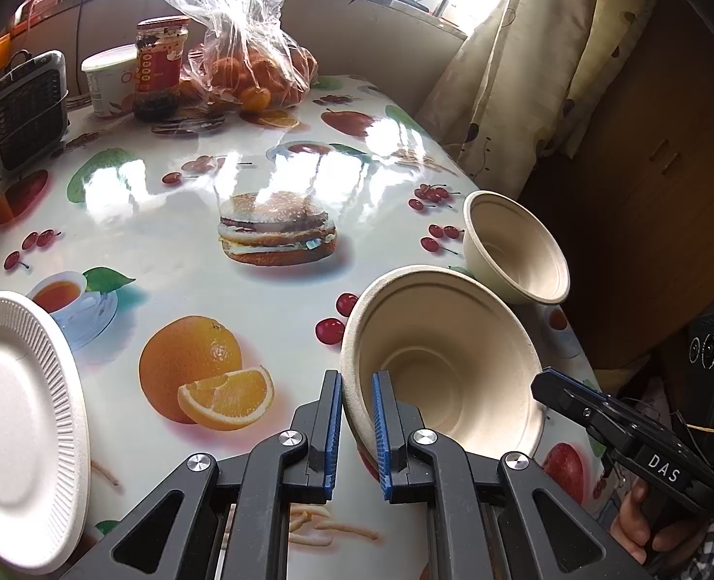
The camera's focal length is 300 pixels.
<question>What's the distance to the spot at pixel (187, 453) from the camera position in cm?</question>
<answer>12.0 centimetres</answer>
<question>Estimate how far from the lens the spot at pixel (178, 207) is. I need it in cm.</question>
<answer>20.2 centimetres</answer>
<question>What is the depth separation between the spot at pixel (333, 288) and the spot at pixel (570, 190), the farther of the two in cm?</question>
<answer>51.6 centimetres</answer>
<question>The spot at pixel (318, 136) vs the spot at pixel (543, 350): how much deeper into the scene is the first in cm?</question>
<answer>8.2 centimetres</answer>
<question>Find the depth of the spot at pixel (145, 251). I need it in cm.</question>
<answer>17.2 centimetres</answer>
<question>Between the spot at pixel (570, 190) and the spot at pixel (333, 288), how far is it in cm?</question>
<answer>91.8 centimetres</answer>
